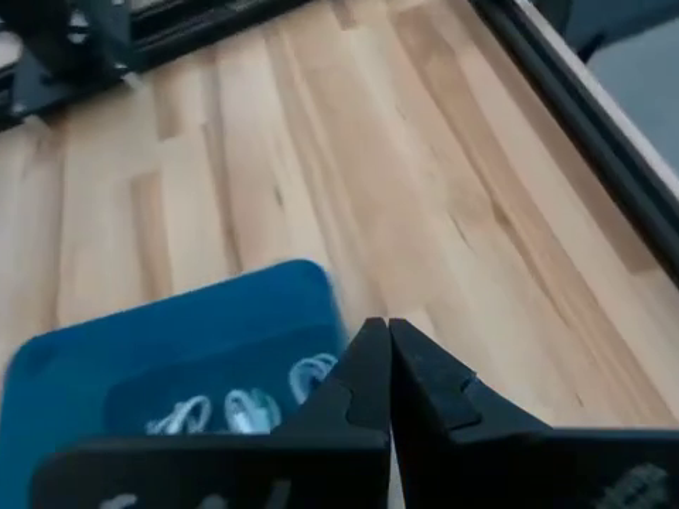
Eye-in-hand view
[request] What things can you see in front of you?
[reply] I can see a wooden tabletop, a blue bin with coiled white cables in it, black rails along the table's edges and my dark gripper.
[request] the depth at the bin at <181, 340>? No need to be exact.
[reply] 0.27m
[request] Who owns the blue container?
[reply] I can't tell from the photo.
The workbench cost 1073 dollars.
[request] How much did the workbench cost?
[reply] 1073 dollars
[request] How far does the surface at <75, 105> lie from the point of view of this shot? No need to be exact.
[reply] 0.45m
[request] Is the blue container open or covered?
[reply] Open
